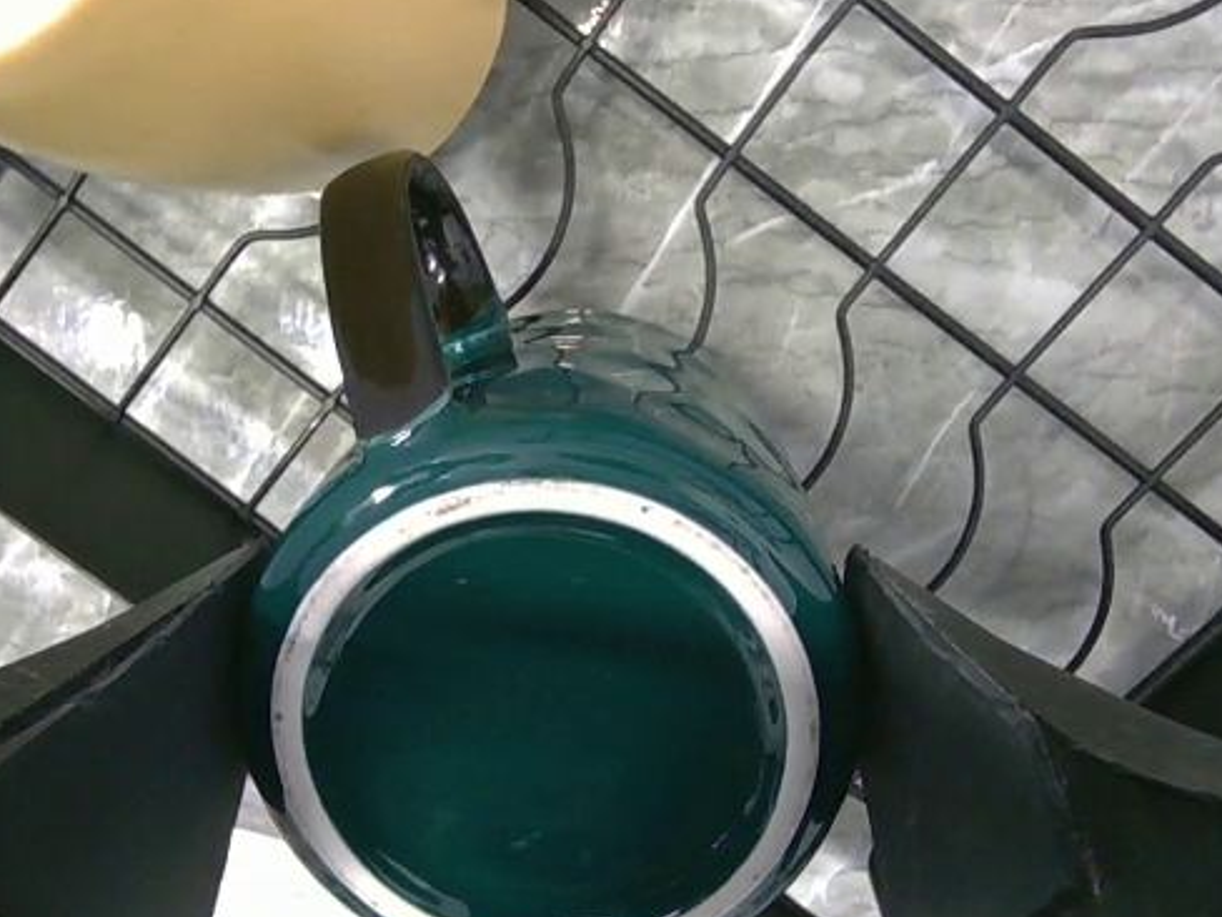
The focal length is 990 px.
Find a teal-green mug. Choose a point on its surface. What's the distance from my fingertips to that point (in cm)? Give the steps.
Where the fingertips would meet: pixel (555, 581), depth ≈ 14.9 cm
Teal-green mug: pixel (552, 677), depth ≈ 11.2 cm
Ahead = object depth - fingertip depth = 11.2 - 14.9 = -3.7 cm
Right of the fingertips ≈ 0.1 cm
Down from the fingertips ≈ 0.6 cm
Total distance = sqrt(ahead^2 + right^2 + down^2) = sqrt((-3.7)^2 + 0.1^2 + 0.6^2) = 3.7 cm
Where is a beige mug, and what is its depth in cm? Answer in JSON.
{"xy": [246, 26], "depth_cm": 11.4}
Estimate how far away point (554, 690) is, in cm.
11.2
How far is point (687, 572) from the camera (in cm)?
10.8
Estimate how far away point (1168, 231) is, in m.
0.202
